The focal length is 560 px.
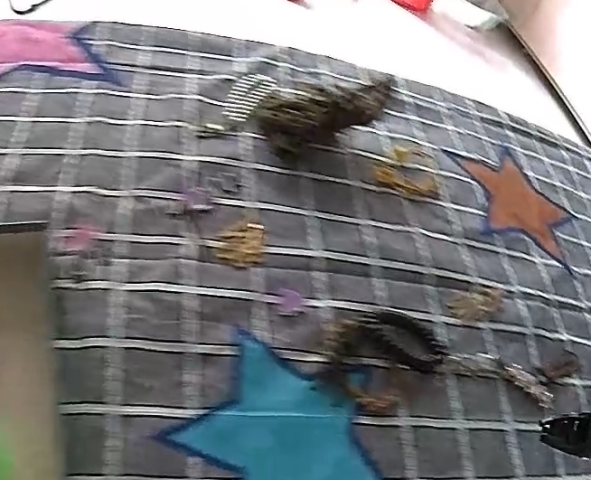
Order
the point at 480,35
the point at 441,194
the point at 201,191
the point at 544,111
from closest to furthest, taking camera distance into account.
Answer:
the point at 201,191, the point at 441,194, the point at 544,111, the point at 480,35

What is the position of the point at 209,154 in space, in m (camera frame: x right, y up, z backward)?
(-0.063, 0.066, -0.416)

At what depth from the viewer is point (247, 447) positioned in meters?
0.284

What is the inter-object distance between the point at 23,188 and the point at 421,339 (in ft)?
0.941

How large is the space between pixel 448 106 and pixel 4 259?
1.519 ft

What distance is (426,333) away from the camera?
0.365 m

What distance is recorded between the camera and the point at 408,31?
79.24 inches

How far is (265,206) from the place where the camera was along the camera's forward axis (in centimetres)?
39.9

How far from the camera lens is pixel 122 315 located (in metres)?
0.309

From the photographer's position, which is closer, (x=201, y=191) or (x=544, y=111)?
(x=201, y=191)

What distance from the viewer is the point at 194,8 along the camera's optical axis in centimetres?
166.7

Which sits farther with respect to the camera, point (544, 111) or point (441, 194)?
point (544, 111)

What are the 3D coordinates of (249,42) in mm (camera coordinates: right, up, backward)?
(-41, 203, -543)

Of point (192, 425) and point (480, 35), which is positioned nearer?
point (192, 425)

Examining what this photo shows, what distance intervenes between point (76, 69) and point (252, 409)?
13.20 inches

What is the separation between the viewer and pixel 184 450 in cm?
27.2

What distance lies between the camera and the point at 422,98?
0.571m

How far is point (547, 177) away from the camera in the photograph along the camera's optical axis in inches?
22.32

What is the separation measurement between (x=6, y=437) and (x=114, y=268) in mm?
123

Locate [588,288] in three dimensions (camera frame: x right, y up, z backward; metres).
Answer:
(0.274, -0.028, -0.474)

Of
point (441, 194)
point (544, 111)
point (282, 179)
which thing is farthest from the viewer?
point (544, 111)

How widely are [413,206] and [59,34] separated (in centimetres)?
35.6

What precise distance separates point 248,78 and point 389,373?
0.296 meters
